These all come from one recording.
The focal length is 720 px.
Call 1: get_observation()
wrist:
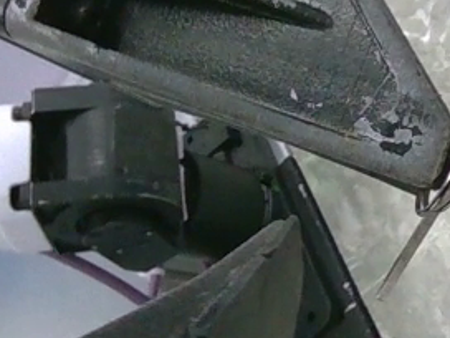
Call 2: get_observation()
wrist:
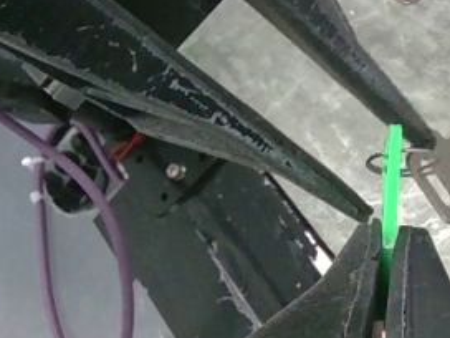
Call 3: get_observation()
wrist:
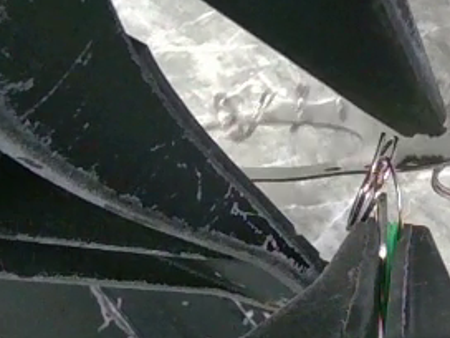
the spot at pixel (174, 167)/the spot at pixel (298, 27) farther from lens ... the spot at pixel (298, 27)
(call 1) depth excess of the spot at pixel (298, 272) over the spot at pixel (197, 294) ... 4.3 cm
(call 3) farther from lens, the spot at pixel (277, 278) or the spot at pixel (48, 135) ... the spot at pixel (277, 278)
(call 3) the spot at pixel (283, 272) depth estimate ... 14.3 cm
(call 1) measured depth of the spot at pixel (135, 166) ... 37.7 cm
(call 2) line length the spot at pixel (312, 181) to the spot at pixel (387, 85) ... 2.9 cm
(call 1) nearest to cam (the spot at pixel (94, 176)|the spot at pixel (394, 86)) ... the spot at pixel (394, 86)
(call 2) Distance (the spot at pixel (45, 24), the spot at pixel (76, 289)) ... 44.7 cm
